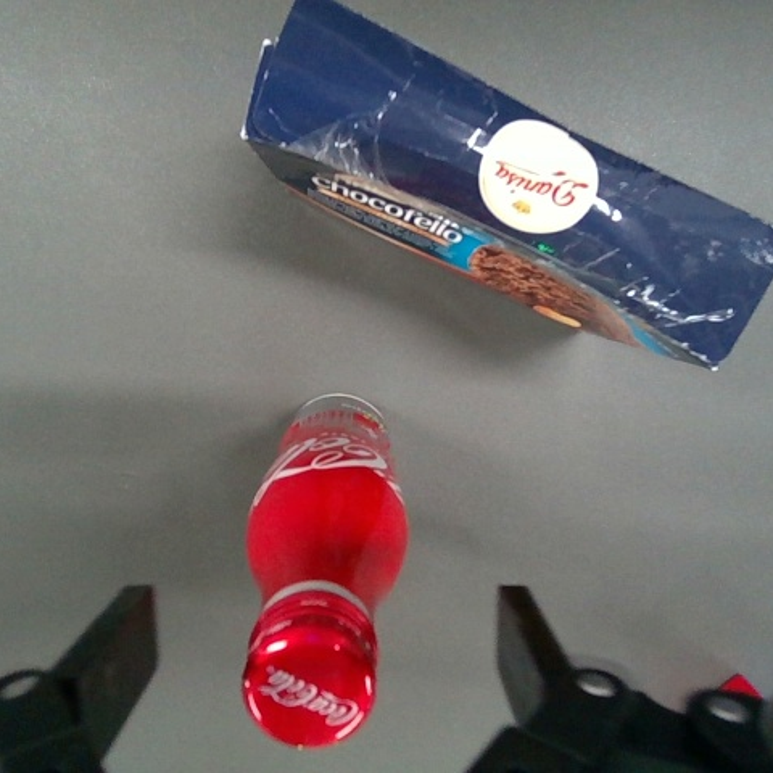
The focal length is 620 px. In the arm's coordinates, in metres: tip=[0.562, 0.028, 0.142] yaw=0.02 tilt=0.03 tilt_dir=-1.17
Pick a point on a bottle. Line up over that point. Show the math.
Bottle: pixel (327, 524)
Spot straight below the gripper: (319, 600)
Offset right in the image ≈ 0.001 m
Offset up in the image ≈ 0.012 m
Image right, in the arm's axes = (cos(yaw), sin(yaw)) = (cos(0.02), sin(0.02)) = (1.000, 0.020)
Image up, in the arm's axes = (-sin(yaw), cos(yaw)) = (-0.020, 1.000)
Move = offset right · image right + offset up · image up = 0.001 · (1.000, 0.020) + 0.012 · (-0.020, 1.000) = (0.001, 0.012) m
Goal = tip + move = (0.562, 0.028) + (0.001, 0.012) = (0.563, 0.040) m
Length of the move = √(0.001² + 0.012²) = 0.012 m
Lined up before moving (within 0.02 m)? 0.012 < 0.02, so yes
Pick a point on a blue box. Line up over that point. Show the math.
Blue box: pixel (374, 128)
Spot straight below the gripper: (319, 600)
Offset right in the image ≈ 0.016 m
Offset up in the image ≈ 0.119 m
Image right, in the arm's axes = (cos(yaw), sin(yaw)) = (cos(0.02), sin(0.02)) = (1.000, 0.020)
Image up, in the arm's axes = (-sin(yaw), cos(yaw)) = (-0.020, 1.000)
Move = offset right · image right + offset up · image up = 0.016 · (1.000, 0.020) + 0.119 · (-0.020, 1.000) = (0.014, 0.119) m
Goal = tip + move = (0.562, 0.028) + (0.014, 0.119) = (0.576, 0.147) m
Length of the move = √(0.014² + 0.119²) = 0.120 m
Lined up before moving (within 0.02 m)? 0.120 ≥ 0.02, so no
